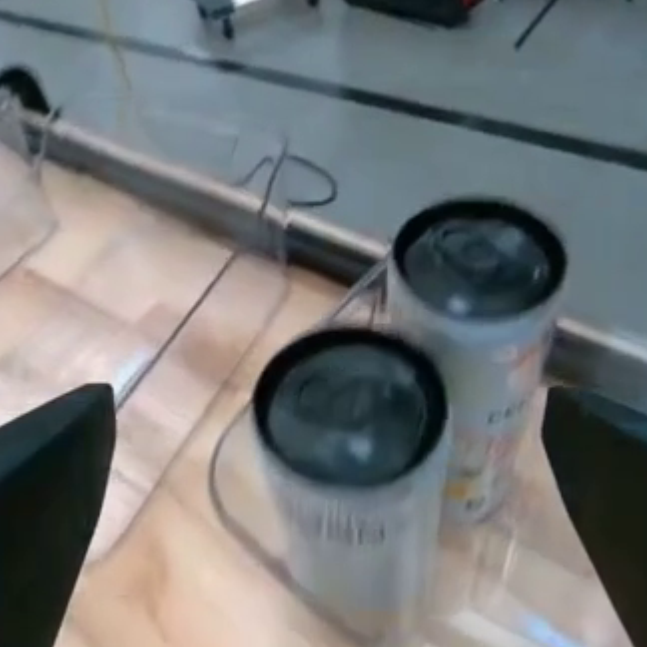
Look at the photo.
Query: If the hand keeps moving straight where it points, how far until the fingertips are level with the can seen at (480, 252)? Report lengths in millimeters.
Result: 108 millimeters
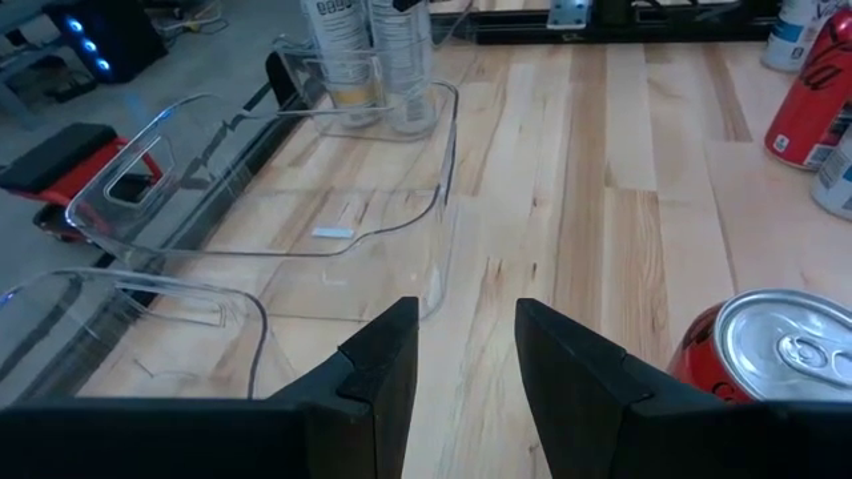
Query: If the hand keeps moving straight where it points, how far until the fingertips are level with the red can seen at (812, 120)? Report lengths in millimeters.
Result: 254 millimeters
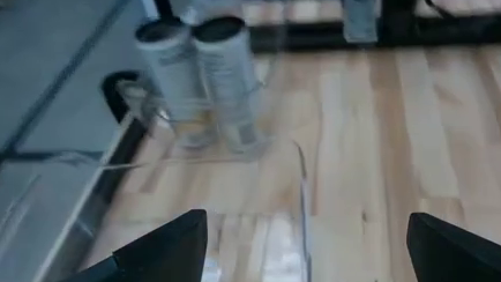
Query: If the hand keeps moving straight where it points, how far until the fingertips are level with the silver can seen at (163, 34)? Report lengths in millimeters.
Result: 321 millimeters
